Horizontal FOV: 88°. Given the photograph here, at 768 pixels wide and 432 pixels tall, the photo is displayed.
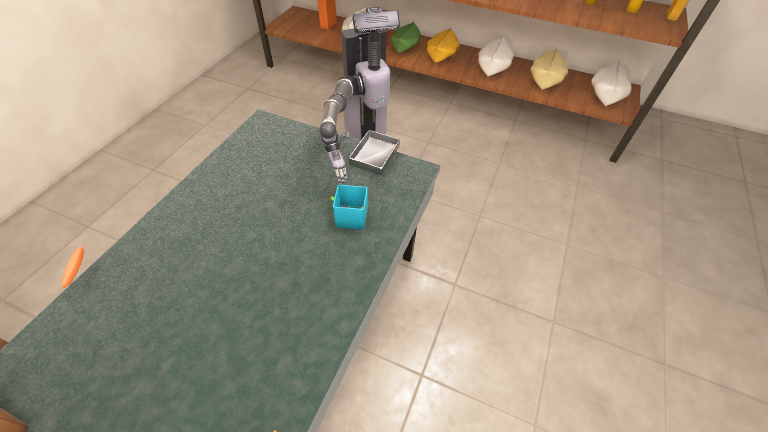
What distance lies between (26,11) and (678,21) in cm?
415.9

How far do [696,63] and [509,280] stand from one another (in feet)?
8.520

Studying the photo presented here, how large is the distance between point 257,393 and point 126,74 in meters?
3.017

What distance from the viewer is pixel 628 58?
3164 millimetres

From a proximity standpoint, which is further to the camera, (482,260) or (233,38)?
(233,38)

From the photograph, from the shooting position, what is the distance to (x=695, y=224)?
2.824 m

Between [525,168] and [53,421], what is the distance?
3.042 meters

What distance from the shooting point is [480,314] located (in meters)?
2.352

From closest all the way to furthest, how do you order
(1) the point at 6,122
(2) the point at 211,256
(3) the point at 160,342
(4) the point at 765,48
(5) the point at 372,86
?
(3) the point at 160,342, (2) the point at 211,256, (5) the point at 372,86, (1) the point at 6,122, (4) the point at 765,48

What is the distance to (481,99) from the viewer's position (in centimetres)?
372.4

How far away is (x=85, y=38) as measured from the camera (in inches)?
110.69

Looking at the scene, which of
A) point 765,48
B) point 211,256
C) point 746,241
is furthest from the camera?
point 765,48

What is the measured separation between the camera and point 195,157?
314.5 cm

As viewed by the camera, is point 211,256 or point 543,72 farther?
point 543,72

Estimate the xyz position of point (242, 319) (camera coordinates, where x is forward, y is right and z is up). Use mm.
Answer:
(1465, -519, -380)

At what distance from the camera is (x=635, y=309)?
239.5 centimetres

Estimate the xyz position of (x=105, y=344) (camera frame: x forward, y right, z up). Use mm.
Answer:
(1396, -973, -449)

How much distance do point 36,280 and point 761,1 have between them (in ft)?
17.194

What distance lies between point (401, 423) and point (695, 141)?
132.96 inches

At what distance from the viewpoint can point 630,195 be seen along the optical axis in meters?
2.988

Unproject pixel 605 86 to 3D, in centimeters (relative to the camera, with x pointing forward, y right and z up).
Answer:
(298.4, 165.5, 96.8)

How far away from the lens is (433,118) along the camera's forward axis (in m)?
3.526

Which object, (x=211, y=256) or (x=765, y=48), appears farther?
(x=765, y=48)
